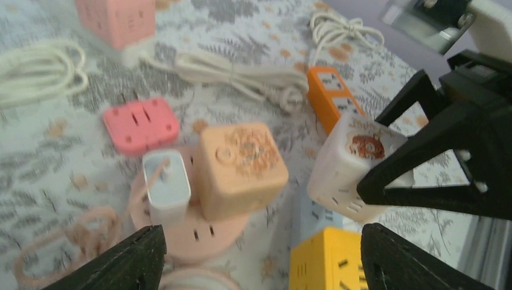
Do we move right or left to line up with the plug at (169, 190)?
left

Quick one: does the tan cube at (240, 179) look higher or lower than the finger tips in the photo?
higher

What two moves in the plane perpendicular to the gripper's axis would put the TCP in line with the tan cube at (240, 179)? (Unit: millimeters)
14 mm to the left, 24 mm down

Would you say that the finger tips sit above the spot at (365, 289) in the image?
yes

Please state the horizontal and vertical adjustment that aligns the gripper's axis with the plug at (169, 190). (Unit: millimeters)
61 mm to the left, 30 mm down

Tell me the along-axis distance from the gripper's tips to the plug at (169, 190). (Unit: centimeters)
7.2 cm

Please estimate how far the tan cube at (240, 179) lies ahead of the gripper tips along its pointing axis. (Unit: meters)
0.077 m

